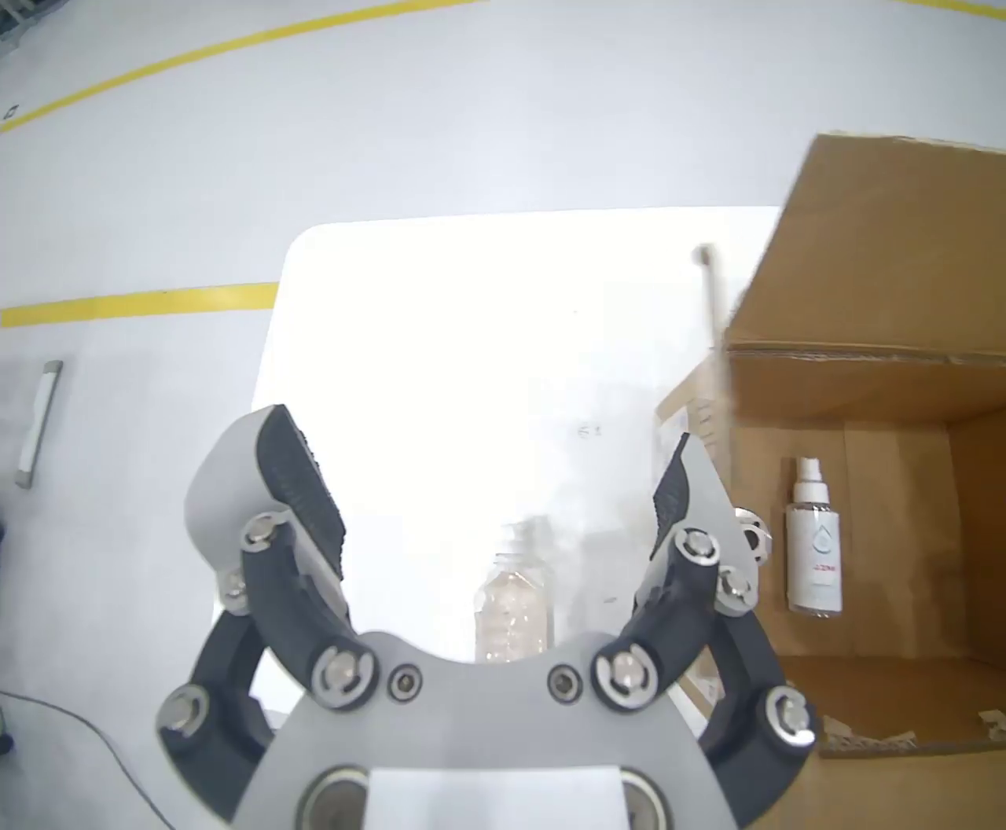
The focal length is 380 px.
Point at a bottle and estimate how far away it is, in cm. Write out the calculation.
Position in the image: (812, 523)
Opposite edges: (812, 458), (815, 615)
Apparent span = √((815 - 812)² + (615 - 458)²) = 157 px
Real span ≈ 14.1 cm
Depth = focal length × real span / apparent span = 380 × 14.1 / 157 = 34.1 cm
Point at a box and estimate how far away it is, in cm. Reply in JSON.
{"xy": [864, 341], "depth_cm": 23.4}
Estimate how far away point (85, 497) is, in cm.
116.7
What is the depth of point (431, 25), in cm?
153.8
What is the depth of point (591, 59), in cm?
137.5
